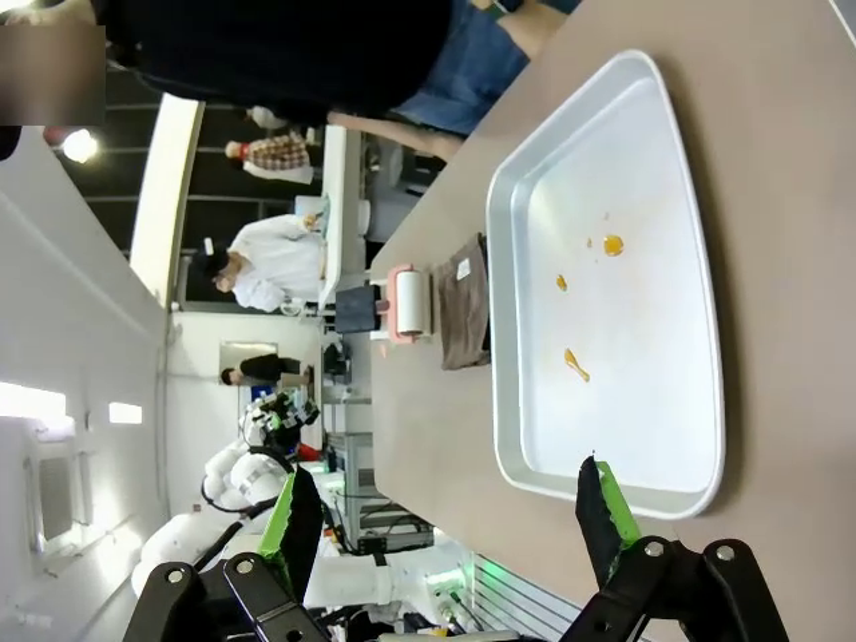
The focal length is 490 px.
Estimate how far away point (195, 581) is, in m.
0.092
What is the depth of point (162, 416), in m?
4.789
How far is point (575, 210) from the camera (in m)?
0.442
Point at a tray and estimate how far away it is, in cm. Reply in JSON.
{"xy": [602, 173], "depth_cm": 40.1}
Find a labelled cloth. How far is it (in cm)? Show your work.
Position in the image: (462, 277)
Opposite edges: (459, 250), (466, 365)
Apparent size = √((466 − 459)² + (365 − 250)²) = 115 px
True size ≈ 16.3 cm
Depth = focal length × true size ÷ apparent size = 490 × 16.3 ÷ 115 = 69.5 cm
